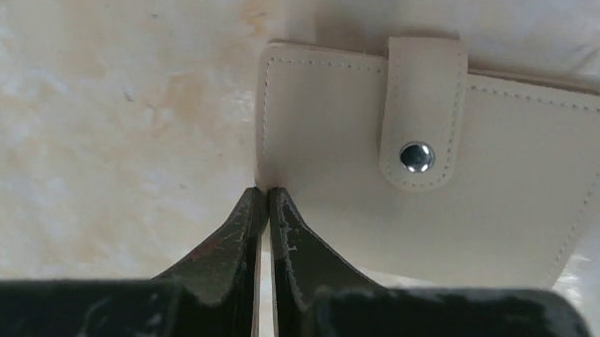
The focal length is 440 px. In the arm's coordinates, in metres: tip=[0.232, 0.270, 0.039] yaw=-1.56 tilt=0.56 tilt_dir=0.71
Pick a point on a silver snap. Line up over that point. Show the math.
Silver snap: pixel (415, 152)
Spot straight below the gripper: (284, 173)
Error right in the image ≈ 0.045 m
Error up in the image ≈ 0.018 m
Image right, in the arm's axes = (cos(yaw), sin(yaw)) = (cos(-1.56), sin(-1.56)) = (0.011, -1.000)
Image up, in the arm's axes = (-sin(yaw), cos(yaw)) = (1.000, 0.011)
Move = error right · image right + error up · image up = 0.045 · (0.011, -1.000) + 0.018 · (1.000, 0.011) = (0.018, -0.045) m
Target = tip + move = (0.232, 0.270) + (0.018, -0.045) = (0.250, 0.225) m
Distance to move = √(0.018² + (-0.045)²) = 0.048 m
Lined up before the move (within 0.02 m)? 0.048 ≥ 0.02, so no
